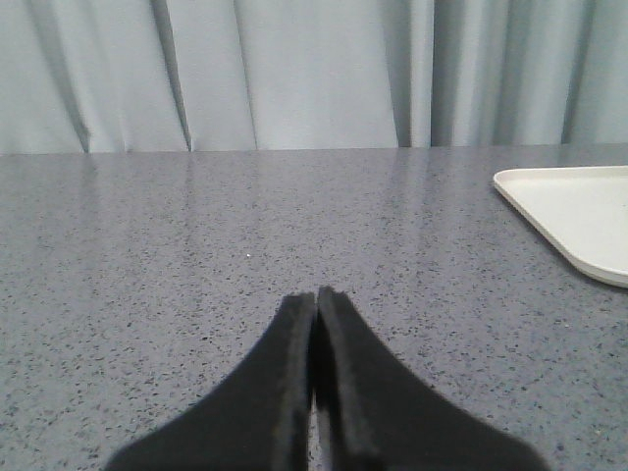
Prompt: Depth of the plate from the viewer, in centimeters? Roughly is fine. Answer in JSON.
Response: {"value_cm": 41}

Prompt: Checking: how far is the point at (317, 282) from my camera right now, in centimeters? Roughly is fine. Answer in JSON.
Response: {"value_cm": 31}

